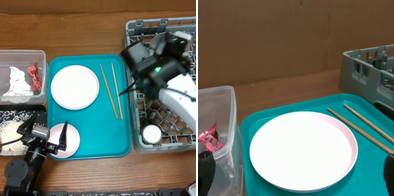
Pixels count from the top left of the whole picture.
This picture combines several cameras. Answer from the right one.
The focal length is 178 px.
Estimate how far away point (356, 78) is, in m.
0.466
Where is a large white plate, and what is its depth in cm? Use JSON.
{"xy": [302, 149], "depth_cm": 31.6}
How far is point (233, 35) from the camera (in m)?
0.520
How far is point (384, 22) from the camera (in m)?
0.650
